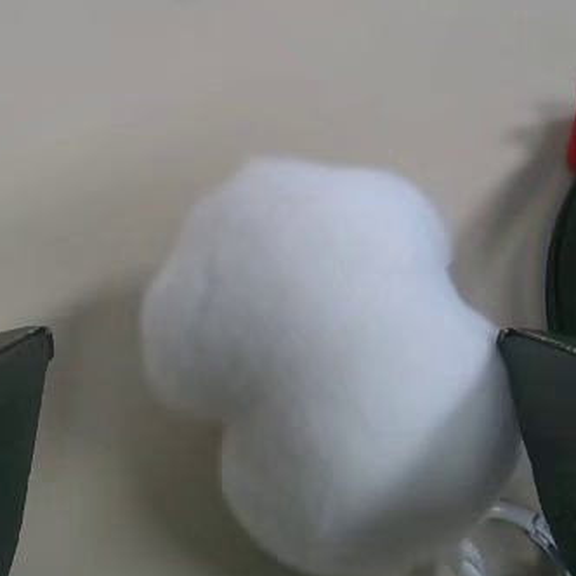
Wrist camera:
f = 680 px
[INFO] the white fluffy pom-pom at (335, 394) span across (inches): 1.7
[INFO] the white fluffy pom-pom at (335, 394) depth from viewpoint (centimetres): 9.1
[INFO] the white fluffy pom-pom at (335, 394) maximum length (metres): 0.064
